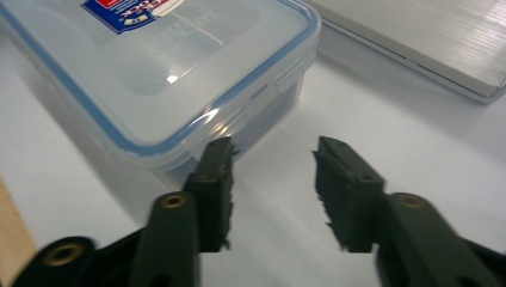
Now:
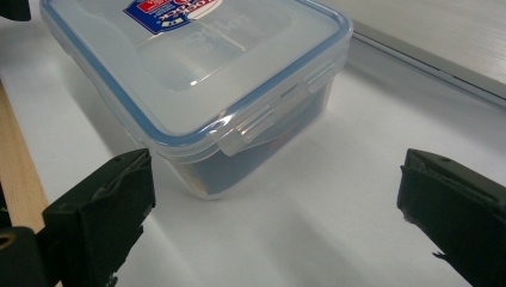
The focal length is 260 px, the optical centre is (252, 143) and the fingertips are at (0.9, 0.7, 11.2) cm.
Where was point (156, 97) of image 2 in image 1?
[125, 105]
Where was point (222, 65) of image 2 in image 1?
[191, 68]
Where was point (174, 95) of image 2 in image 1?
[143, 101]
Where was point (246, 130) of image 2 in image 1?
[218, 135]
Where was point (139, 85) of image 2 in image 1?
[105, 92]
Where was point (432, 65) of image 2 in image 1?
[399, 53]
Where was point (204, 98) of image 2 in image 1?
[175, 104]
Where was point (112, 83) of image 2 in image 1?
[76, 91]
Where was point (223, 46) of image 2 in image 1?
[191, 46]
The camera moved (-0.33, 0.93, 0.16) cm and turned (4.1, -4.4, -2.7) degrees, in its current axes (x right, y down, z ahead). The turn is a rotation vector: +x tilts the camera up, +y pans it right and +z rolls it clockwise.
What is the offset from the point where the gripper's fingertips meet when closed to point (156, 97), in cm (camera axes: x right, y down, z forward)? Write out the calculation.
In image 1: (125, 105)
Lens distortion: small
With the camera's turn undone = (125, 105) rotated by (-4.1, 4.4, 2.7) degrees = (151, 120)
Shift in y = 120 - 97 = 23 px
Pixels from centre = 120 - 143 = -23 px
Depth = (focal length * move down - pixels from centre * move ahead) / shift = (260 * 0.93 - (-23) * 0.16) / 23 = (241.8 - (-3.68)) / 23 = 245.48 / 23 = 10.7 cm
Right of the camera = (x - centre x) * depth / focal length = (156 - 252) * 10.7 / 260 = -4.0 cm
Down from the camera = (y - centre y) * depth / focal length = (97 - 143) * 10.7 / 260 = -1.9 cm
From the fingertips = (right, down, depth) - fingertips = (-4.0, -1.9, 10.7) - (0.9, 0.7, 11.2) = (-4.9, -2.6, -0.5) cm
Is that point where the fingertips would close? no
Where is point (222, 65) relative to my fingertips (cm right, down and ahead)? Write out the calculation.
In image 1: (191, 68)
Lens distortion: small
With the camera's turn undone = (191, 68) rotated by (-4.1, 4.4, 2.7) degrees = (216, 86)
Shift in y = 86 - 65 = 21 px
Pixels from centre = 86 - 143 = -57 px
Depth = (focal length * move down - pixels from centre * move ahead) / shift = (260 * 0.93 - (-57) * 0.16) / 21 = (241.8 - (-9.12)) / 21 = 250.92 / 21 = 11.9 cm
Right of the camera = (x - centre x) * depth / focal length = (222 - 252) * 11.9 / 260 = -1.4 cm
Down from the camera = (y - centre y) * depth / focal length = (65 - 143) * 11.9 / 260 = -3.6 cm
From the fingertips = (right, down, depth) - fingertips = (-1.4, -3.6, 11.9) - (0.9, 0.7, 11.2) = (-2.3, -4.3, 0.7) cm
Is that point where the fingertips would close? no
